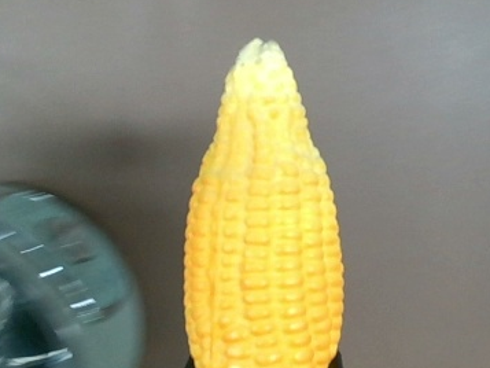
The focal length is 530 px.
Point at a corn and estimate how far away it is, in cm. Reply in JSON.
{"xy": [262, 242], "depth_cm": 13.2}
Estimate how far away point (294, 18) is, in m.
0.44
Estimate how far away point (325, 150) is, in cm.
46.0
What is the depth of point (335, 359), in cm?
15.0
